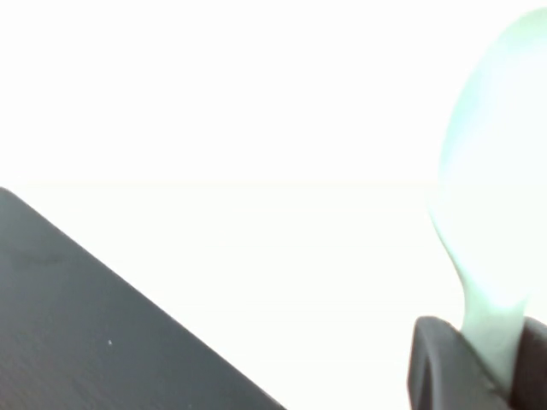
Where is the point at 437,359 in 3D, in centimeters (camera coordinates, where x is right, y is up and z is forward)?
(3.0, -2.6, 9.6)

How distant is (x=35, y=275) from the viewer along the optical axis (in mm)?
405

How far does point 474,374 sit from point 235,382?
0.289m

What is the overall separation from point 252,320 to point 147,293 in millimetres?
99

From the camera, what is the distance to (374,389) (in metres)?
0.317

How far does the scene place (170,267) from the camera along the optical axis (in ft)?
1.278

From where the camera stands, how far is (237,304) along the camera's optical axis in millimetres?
362

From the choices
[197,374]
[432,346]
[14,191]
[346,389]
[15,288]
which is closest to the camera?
[432,346]

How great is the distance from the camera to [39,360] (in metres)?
0.343

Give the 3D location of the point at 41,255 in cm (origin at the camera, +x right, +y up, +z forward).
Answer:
(-18.7, -3.2, 42.4)

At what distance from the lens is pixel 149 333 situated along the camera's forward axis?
0.379 meters

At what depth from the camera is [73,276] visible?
0.411 metres

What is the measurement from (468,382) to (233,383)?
28.9 cm

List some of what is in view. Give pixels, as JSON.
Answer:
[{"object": "spoon", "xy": [496, 172]}]

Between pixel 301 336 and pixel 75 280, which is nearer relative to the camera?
pixel 301 336

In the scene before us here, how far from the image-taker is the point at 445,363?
9.4 centimetres

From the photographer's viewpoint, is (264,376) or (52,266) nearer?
(264,376)

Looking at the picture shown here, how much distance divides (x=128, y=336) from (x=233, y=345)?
7.5 cm
